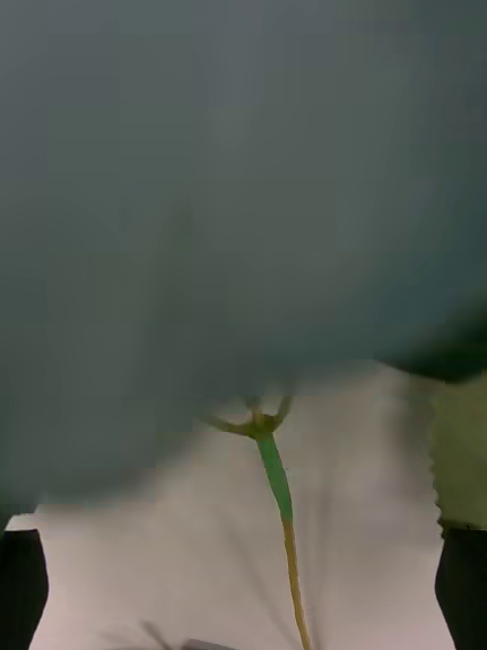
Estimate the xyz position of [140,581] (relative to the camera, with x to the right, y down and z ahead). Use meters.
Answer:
(-0.037, 0.091, 0.157)

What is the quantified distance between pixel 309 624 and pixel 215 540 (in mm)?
55

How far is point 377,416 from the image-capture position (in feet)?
0.426

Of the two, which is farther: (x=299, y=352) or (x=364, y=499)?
(x=364, y=499)

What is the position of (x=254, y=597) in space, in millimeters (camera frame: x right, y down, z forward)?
(4, 99, 159)

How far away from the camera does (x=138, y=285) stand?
111 mm

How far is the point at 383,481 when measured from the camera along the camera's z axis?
139 millimetres

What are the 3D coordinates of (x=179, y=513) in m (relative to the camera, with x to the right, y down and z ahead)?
(-0.021, 0.062, 0.144)

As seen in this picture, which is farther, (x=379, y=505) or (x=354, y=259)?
(x=379, y=505)

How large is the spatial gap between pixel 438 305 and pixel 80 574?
0.149m

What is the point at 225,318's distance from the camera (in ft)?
0.369

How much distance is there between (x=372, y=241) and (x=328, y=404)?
0.049m

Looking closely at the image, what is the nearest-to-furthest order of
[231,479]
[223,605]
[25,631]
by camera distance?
[25,631] → [231,479] → [223,605]

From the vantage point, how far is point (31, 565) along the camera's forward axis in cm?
9.8

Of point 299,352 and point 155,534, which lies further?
point 155,534

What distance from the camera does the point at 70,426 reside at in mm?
124

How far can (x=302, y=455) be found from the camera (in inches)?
5.32

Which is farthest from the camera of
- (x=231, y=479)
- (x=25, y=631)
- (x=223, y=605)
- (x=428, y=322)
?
(x=223, y=605)

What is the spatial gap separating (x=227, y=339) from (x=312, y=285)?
0.025m

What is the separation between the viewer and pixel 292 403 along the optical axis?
12.8 centimetres

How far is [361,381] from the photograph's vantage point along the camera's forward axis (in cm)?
12.5

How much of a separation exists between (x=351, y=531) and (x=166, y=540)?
0.062 metres

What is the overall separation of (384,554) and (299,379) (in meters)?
0.076
